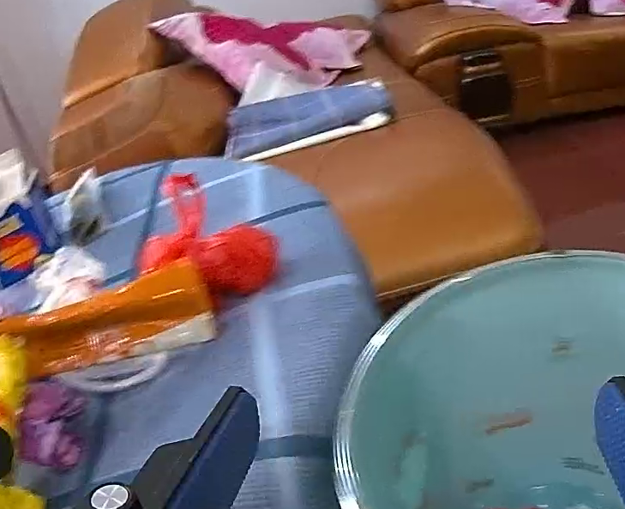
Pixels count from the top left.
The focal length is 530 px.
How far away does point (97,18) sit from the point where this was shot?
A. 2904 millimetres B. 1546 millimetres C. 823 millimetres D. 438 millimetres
B. 1546 millimetres
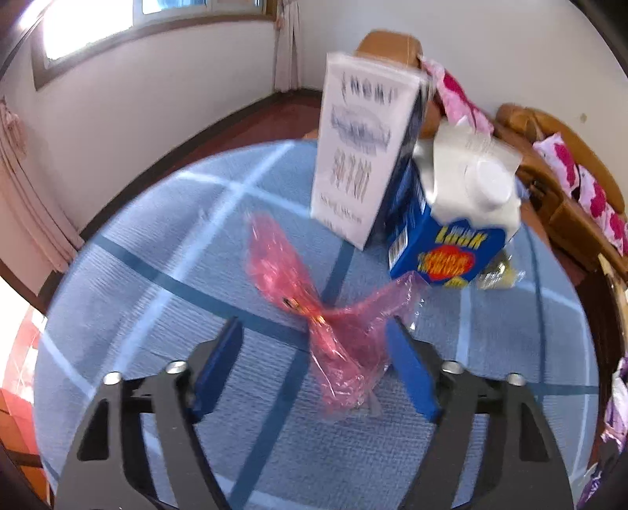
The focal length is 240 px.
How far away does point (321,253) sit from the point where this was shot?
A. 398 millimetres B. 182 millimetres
B. 182 millimetres
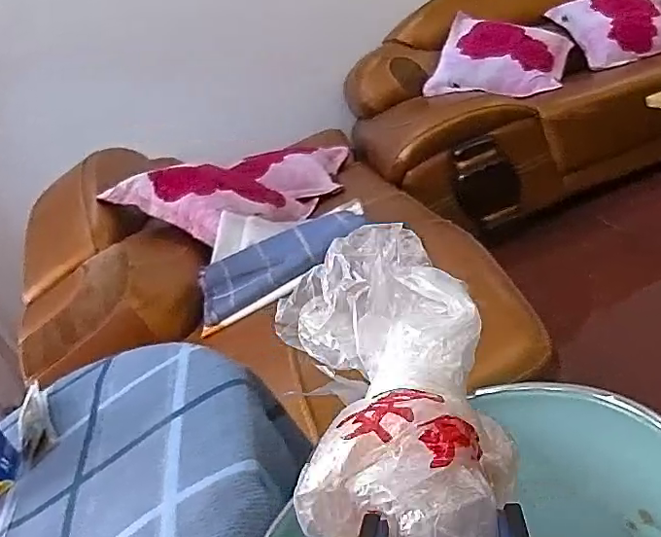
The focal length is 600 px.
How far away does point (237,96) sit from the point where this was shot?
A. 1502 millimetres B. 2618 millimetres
B. 2618 millimetres
